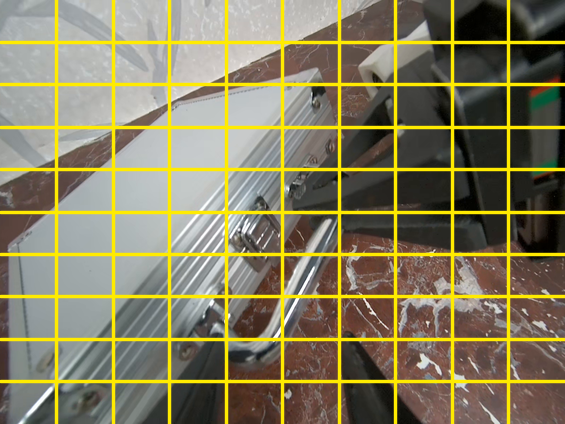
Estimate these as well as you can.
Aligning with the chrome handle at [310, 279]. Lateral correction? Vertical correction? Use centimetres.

Translate 1.3 cm to the right and 1.5 cm up.

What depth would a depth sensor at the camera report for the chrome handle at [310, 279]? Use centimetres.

10.6 cm, roughly.

